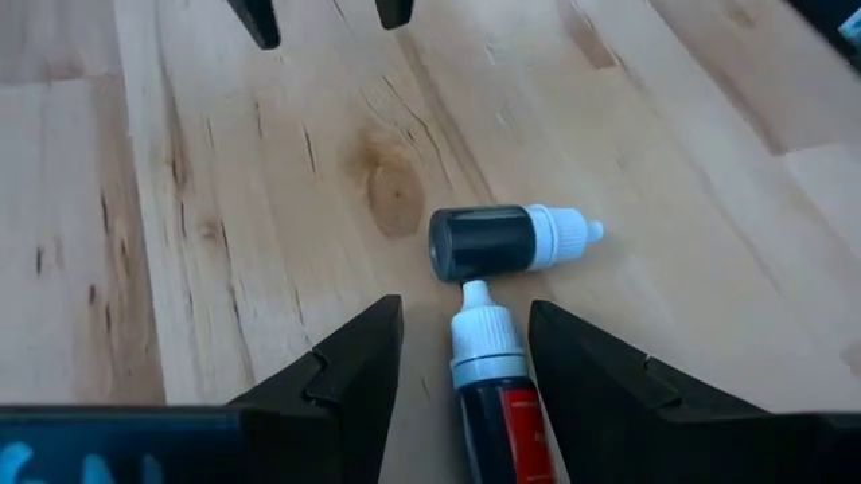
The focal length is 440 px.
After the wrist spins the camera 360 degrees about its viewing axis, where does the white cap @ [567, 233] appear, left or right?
Right
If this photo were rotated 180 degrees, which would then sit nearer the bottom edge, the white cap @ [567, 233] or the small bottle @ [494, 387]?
The white cap
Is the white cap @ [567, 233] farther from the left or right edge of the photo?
Left
